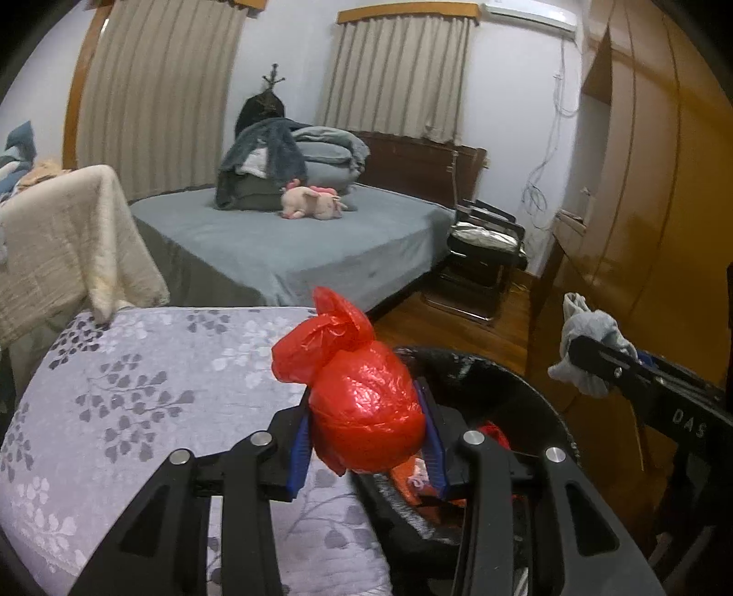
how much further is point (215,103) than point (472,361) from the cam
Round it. Just about 1.4 metres.
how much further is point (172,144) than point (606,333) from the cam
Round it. Just about 1.6 metres.
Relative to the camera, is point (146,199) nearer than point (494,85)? Yes
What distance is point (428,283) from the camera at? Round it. Around 1.9 metres.
